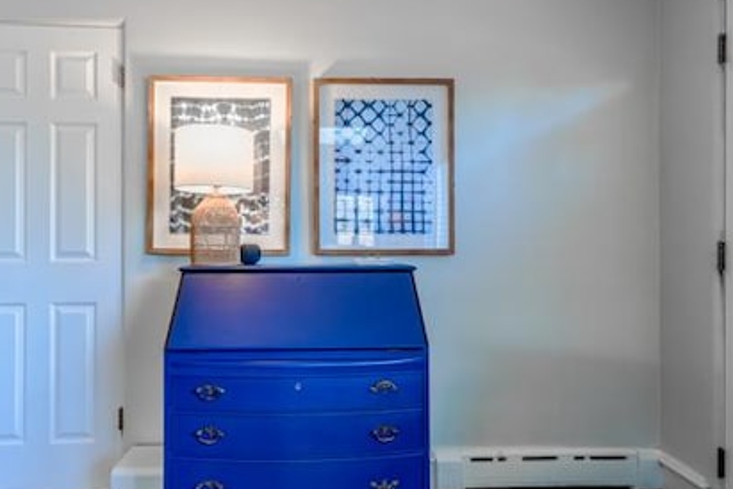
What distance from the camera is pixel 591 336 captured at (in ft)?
7.81

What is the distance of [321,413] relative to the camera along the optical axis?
1643 mm

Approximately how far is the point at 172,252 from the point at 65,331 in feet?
1.89

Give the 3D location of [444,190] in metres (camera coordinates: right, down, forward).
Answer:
(0.33, -0.24, 2.29)

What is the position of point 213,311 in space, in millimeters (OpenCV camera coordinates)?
(-513, 223, 1694)

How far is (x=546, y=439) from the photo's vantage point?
2361 millimetres

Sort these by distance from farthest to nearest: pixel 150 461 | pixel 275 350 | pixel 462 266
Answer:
pixel 462 266, pixel 150 461, pixel 275 350

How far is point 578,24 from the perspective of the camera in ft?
7.81

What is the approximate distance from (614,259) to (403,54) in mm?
1293

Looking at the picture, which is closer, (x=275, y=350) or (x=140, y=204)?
(x=275, y=350)

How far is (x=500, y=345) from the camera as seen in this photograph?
234 cm

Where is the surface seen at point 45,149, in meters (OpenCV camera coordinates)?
(-1.38, -0.41, 2.12)

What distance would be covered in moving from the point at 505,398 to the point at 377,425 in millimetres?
883

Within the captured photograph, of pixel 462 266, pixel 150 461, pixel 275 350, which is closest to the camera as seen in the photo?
pixel 275 350

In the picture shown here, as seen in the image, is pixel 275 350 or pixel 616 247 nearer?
pixel 275 350

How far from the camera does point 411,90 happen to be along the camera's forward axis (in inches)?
89.8

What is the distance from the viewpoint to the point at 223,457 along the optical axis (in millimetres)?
1607

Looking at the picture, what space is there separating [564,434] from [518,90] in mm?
1526

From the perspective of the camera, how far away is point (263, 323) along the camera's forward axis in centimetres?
169

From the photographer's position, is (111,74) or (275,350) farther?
(111,74)

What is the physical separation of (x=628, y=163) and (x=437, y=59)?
958mm

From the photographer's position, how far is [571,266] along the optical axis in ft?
7.80

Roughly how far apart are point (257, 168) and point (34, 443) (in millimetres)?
1512
